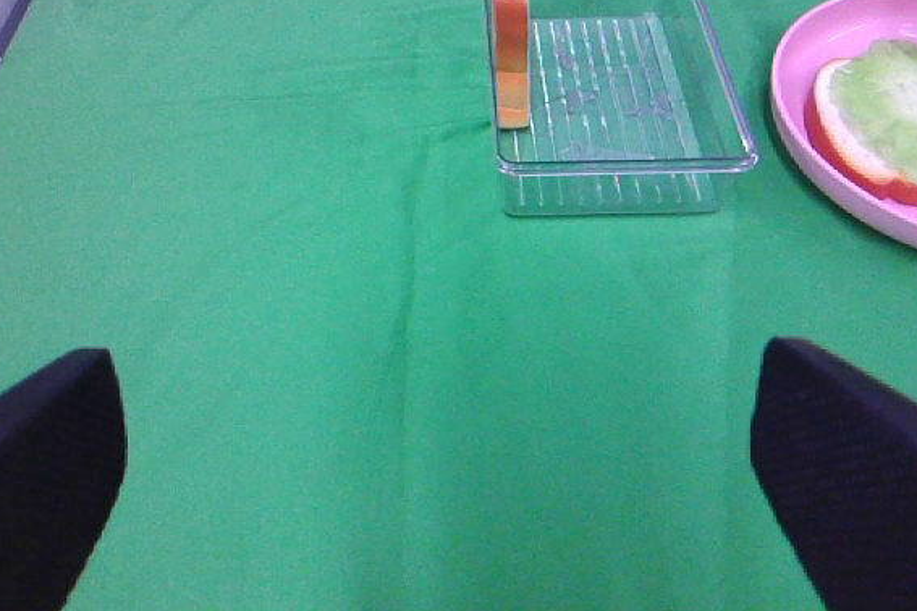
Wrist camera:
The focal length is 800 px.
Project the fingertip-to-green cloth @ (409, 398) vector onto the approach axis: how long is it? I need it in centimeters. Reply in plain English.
22.0 cm from the fingertips.
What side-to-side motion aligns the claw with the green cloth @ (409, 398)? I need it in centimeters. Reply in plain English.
1.0 cm left, roughly.
